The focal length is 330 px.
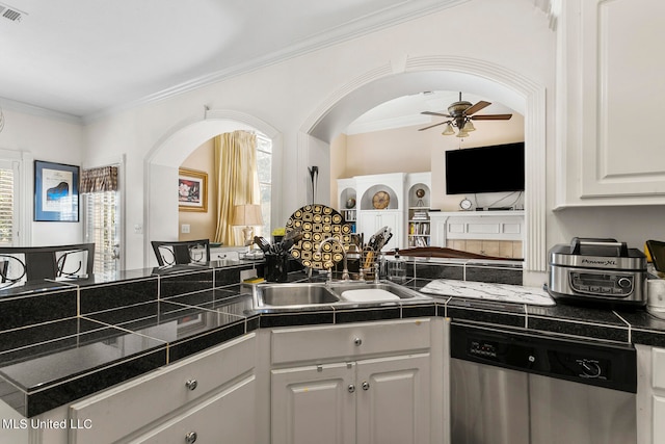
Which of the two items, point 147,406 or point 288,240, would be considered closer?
point 147,406

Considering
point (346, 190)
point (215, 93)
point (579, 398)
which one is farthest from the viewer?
point (346, 190)

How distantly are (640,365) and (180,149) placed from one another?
4.03 m

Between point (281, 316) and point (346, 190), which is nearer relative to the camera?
point (281, 316)

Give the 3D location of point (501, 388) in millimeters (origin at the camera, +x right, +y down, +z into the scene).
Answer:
(688, 678, 1354)

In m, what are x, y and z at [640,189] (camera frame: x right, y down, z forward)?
(1.25, -0.13, 1.35)

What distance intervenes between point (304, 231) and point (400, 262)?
68cm

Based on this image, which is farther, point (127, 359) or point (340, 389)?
point (340, 389)

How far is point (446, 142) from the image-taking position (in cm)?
570

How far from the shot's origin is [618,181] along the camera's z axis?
1.38 meters

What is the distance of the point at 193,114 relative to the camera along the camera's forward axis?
3.31m

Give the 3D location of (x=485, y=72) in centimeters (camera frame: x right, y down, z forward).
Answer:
(91, -89, 196)

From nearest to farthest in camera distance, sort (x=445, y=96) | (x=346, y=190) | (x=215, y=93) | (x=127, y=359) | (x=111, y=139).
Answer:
(x=127, y=359) → (x=215, y=93) → (x=111, y=139) → (x=445, y=96) → (x=346, y=190)

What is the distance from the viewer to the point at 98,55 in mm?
2832

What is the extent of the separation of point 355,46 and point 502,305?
197 cm

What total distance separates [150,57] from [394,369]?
309 cm

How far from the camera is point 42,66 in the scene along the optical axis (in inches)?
119

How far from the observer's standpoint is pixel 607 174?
140cm

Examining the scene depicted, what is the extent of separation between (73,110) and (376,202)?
15.7ft

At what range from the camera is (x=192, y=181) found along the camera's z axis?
4.54 metres

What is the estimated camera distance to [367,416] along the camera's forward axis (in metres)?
1.44

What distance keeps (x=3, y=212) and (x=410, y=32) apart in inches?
191

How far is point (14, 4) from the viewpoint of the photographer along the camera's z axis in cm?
215
